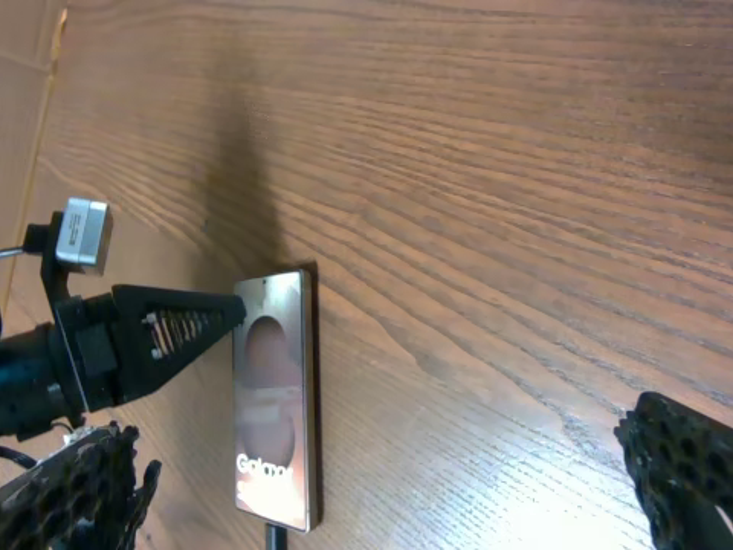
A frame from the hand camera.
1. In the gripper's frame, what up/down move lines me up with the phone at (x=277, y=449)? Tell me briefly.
The gripper should go 17.0 cm down.
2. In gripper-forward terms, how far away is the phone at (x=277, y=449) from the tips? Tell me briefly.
Something like 17.5 cm.
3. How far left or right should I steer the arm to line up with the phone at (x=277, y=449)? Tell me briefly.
Something like 5.7 cm to the left.
